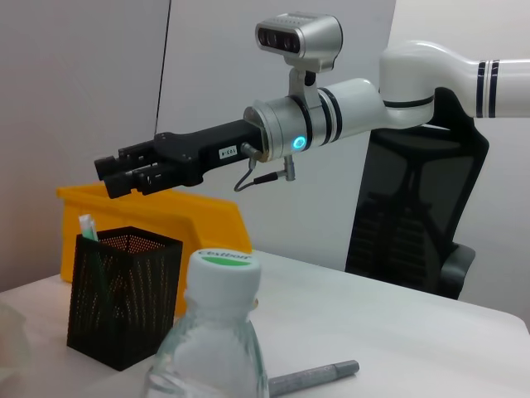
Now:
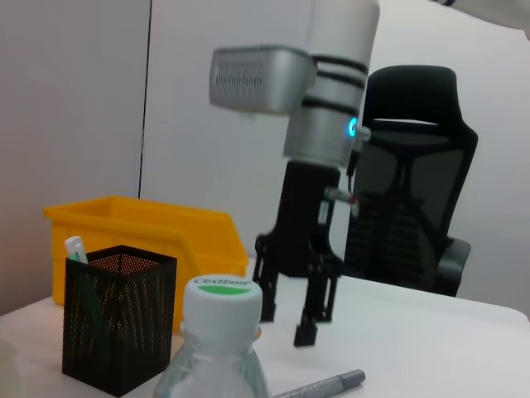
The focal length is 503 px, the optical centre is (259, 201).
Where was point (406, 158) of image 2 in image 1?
[415, 162]
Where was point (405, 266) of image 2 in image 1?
[408, 269]
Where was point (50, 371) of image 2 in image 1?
[56, 342]
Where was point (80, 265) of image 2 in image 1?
[91, 243]
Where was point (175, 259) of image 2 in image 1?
[181, 243]
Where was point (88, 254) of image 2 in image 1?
[98, 233]
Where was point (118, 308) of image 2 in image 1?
[125, 285]
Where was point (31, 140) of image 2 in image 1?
[47, 121]
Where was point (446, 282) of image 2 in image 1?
[449, 286]
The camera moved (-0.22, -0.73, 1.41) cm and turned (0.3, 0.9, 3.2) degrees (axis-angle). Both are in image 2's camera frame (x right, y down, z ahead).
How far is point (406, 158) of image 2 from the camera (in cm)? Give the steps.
Match in image 1: (415, 162)
Lens distortion: small
Without the rotation = (415, 162) rotated by (-0.3, -0.9, -3.2) degrees = (404, 156)
Disparity in x = 404 − 406 = -2 px, too small to triangulate
Depth by eye ≈ 177.4 cm
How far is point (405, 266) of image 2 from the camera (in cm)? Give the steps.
Match in image 1: (408, 269)
Lens distortion: small
Without the rotation = (408, 269) rotated by (-0.3, -0.9, -3.2) degrees = (403, 263)
Disparity in y = 263 − 266 = -3 px, too small to triangulate
Depth by eye ≈ 171.3 cm
